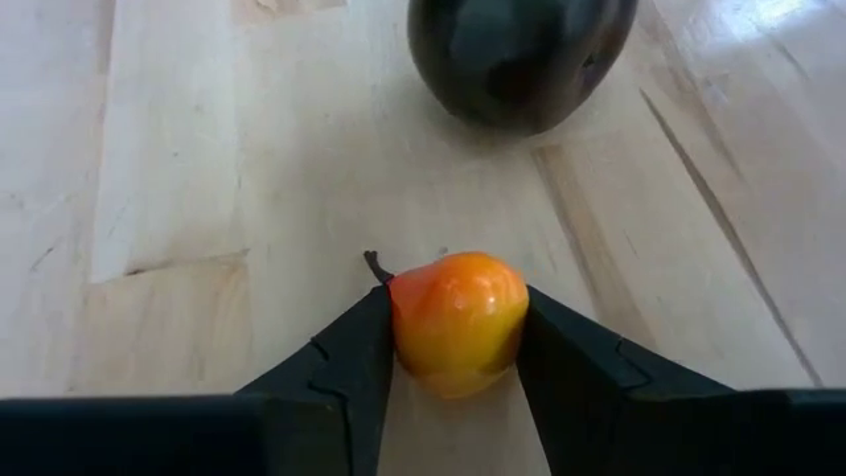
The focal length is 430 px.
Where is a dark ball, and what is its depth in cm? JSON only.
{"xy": [520, 53], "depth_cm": 9.7}
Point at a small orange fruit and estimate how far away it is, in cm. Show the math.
Position in the image: (455, 329)
Opposite edges: (451, 254), (474, 393)
Size in pixels = sqrt((474 - 451)^2 + (393 - 254)^2) = 141 px
Physical size ≈ 2.8 cm
Depth = focal length * physical size / size in pixels = 430 * 2.8 / 141 = 8.5 cm
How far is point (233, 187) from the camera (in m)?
0.13
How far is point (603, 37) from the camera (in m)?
0.10
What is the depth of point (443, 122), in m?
0.14
